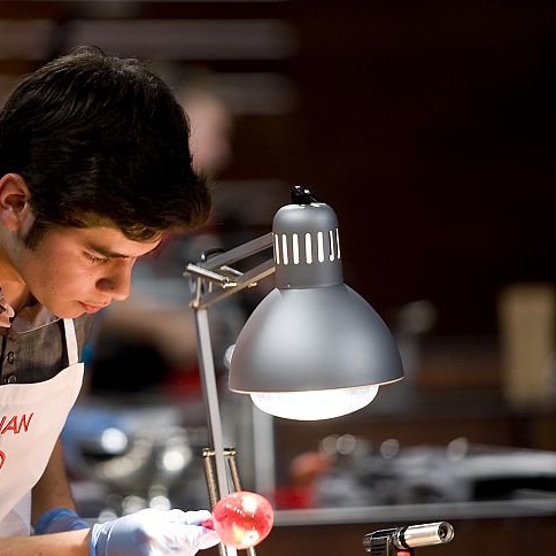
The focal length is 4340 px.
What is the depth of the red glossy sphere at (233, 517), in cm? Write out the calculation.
Edges: (263, 496), (221, 543)
True size ≈ 6.1 cm
Apparent size = √((263 − 221)² + (543 − 496)²) = 63 px
Depth = focal length × true size ÷ apparent size = 4340 × 6.1 ÷ 63 = 420.2 cm
